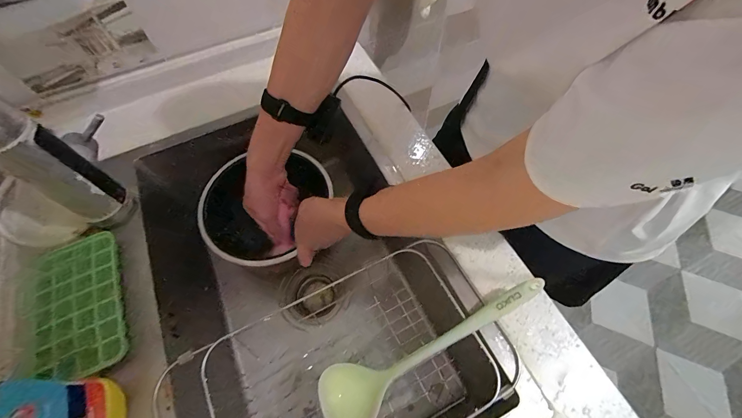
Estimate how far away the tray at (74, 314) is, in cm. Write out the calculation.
Edges: (80, 239), (80, 379)
Real span ≈ 17.5 cm
Span in pixels = 379 − 239 = 140 px
Focal length ≈ 330 px
Distance from the camera = focal length × real span / span in pixels = 330 × 17.5 / 140 = 41.2 cm
